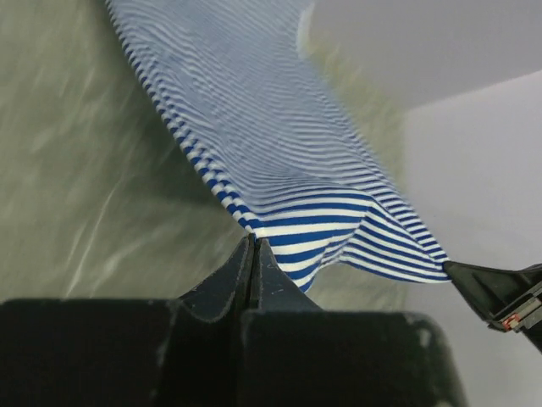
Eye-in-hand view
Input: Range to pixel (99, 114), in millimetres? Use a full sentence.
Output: The z-distance from the camera to pixel (99, 114) is 359 millimetres.
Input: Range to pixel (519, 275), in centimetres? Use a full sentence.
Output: The distance from the camera to pixel (519, 275) is 39.0 centimetres.
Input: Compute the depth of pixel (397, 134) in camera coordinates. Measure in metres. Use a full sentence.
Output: Pixel (397, 134) sits 0.927 metres from the camera.
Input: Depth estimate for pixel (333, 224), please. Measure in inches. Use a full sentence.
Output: The camera sees pixel (333, 224) at a depth of 9.2 inches.
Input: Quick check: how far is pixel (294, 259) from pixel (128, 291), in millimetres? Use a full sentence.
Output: The real-world distance between pixel (294, 259) and pixel (128, 291) is approximately 238 millimetres.
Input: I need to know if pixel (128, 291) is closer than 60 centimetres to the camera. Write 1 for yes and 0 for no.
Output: 1
